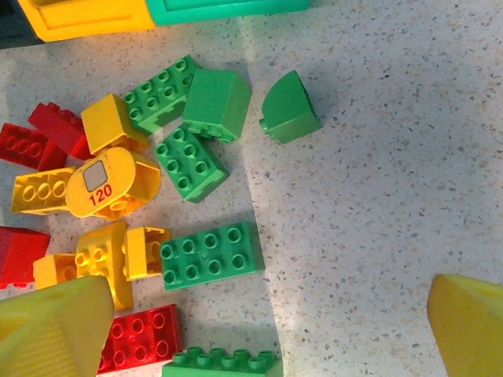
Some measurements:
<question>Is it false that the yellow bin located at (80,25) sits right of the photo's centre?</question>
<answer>yes</answer>
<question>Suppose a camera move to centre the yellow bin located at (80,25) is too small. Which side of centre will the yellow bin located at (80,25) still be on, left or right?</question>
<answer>left</answer>
